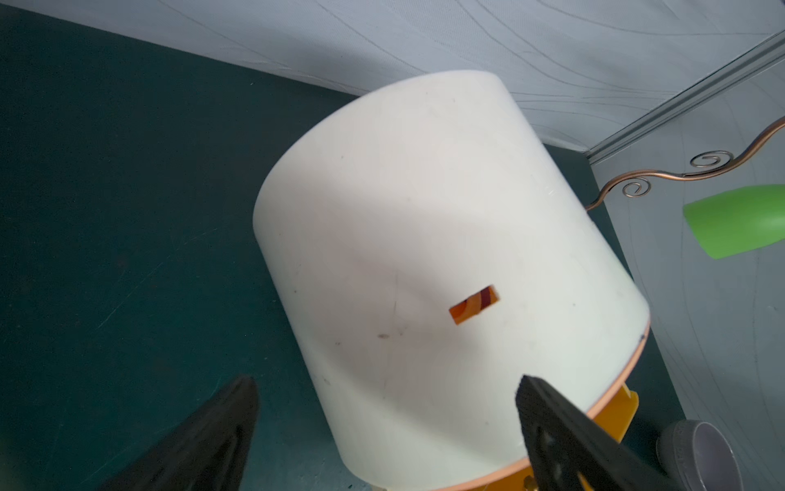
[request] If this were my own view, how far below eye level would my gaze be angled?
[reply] 60°
